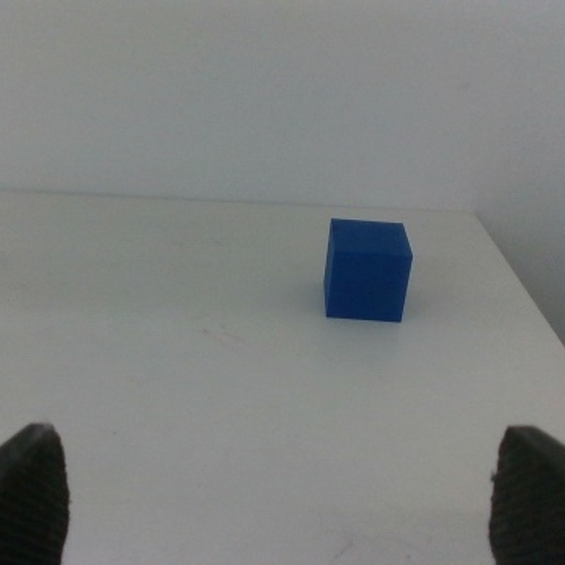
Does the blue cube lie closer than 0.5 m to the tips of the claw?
Yep.
